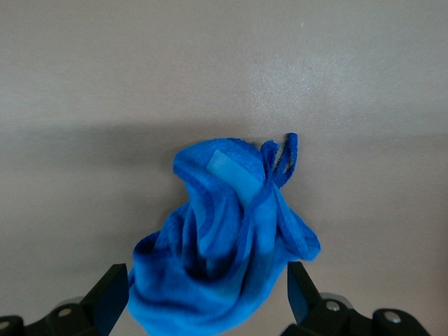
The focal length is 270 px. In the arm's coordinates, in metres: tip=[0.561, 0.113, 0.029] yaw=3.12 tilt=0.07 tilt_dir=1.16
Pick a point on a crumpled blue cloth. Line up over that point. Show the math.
Crumpled blue cloth: at (224, 245)
Where the gripper would land: (207, 267)
Offset right in the picture ≈ 0.011 m
Offset up in the picture ≈ 0.020 m
Picture right, in the arm's axes = (cos(yaw), sin(yaw)) = (cos(3.12), sin(3.12)) = (-1.000, 0.022)
Picture up, in the arm's axes = (-sin(yaw), cos(yaw)) = (-0.022, -1.000)
Move = offset right × picture right + offset up × picture up = 0.011 × (-1.000, 0.022) + 0.020 × (-0.022, -1.000) = (-0.011, -0.020) m
Goal = tip + move = (0.561, 0.113) + (-0.011, -0.020) = (0.550, 0.093) m
Distance to move = √((-0.011)² + (-0.020)²) = 0.023 m
Lined up before the move (within 0.02 m)? 0.023 ≥ 0.02, so no
